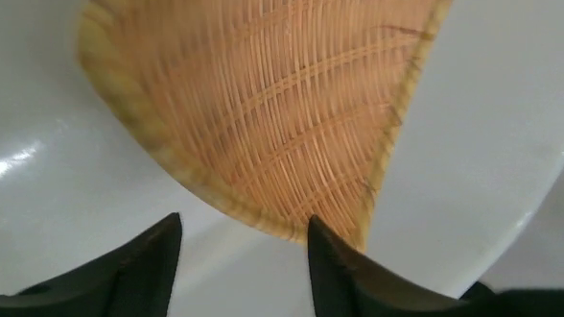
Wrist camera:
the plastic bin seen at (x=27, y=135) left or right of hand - left
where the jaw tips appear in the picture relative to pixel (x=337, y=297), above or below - above
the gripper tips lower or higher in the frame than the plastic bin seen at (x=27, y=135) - lower
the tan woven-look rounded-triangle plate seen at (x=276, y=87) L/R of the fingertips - right
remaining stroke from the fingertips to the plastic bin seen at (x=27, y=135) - 21 mm
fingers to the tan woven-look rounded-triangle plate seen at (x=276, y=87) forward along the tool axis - 83 mm
